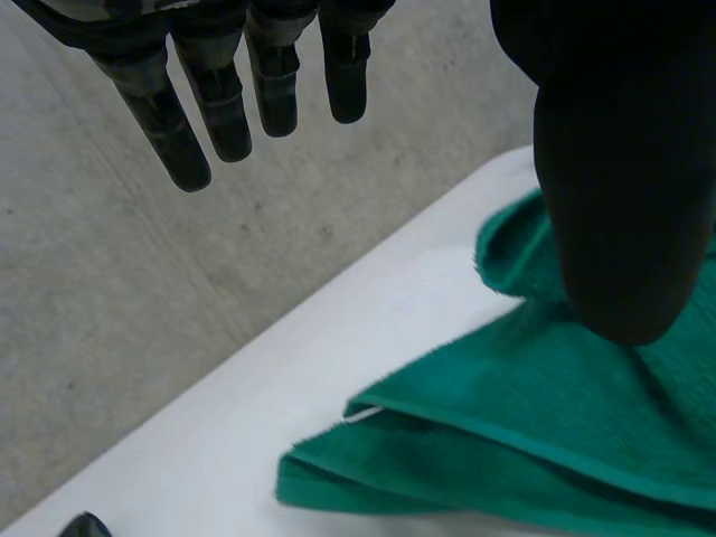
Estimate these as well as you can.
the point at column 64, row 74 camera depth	22 inches
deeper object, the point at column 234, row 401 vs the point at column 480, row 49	the point at column 480, row 49
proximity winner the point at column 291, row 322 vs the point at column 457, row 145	the point at column 291, row 322
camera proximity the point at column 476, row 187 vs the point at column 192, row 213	the point at column 192, row 213
